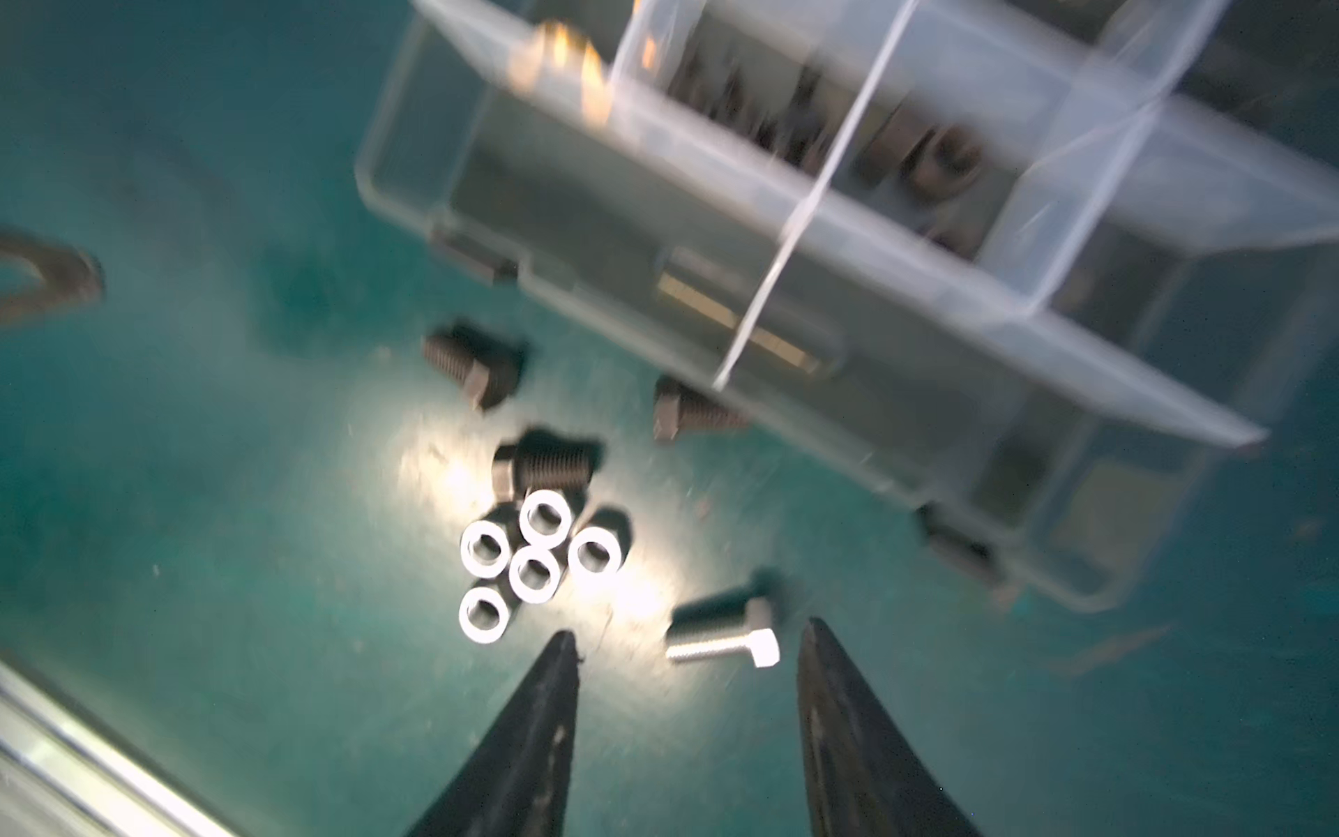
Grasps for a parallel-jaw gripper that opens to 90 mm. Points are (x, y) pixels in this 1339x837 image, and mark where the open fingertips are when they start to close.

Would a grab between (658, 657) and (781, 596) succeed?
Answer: Yes

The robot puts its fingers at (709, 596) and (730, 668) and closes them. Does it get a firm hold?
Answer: Yes

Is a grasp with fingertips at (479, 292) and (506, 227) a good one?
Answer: Yes

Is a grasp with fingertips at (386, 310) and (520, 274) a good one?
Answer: No

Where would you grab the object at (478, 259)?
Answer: [[487, 306], [517, 224]]

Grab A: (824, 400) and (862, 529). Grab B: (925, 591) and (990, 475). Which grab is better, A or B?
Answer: B

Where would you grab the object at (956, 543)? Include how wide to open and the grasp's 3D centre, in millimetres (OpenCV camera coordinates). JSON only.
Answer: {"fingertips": [[901, 558], [953, 477]], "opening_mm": 36, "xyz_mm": [104, 41, 186]}

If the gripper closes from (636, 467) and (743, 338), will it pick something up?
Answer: No

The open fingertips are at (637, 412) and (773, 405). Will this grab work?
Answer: Yes

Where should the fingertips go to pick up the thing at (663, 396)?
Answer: [[623, 428], [790, 396]]

